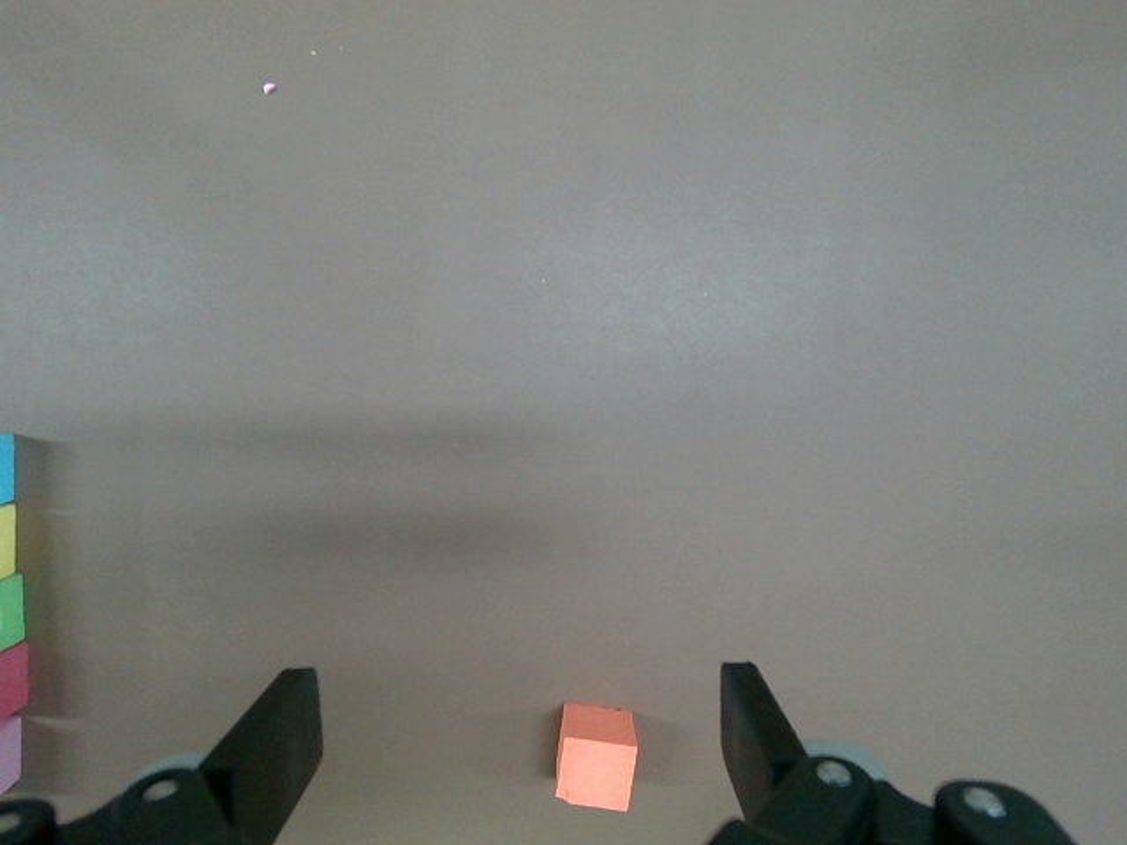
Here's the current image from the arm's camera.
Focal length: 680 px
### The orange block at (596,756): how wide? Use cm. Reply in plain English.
The orange block at (596,756) is approximately 6.3 cm in width.

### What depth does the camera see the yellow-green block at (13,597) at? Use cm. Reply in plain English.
The distance from the camera to the yellow-green block at (13,597) is 58.6 cm.

